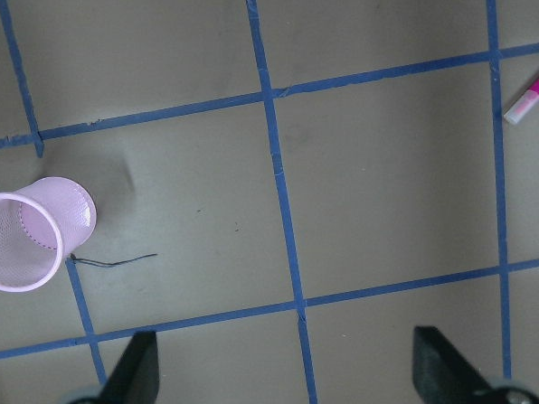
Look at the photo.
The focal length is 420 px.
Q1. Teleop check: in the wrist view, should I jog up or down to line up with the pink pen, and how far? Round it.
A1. The pink pen is 10 cm up.

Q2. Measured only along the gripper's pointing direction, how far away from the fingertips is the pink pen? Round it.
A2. About 29 cm.

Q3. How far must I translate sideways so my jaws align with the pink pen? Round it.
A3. 27 cm to the right.

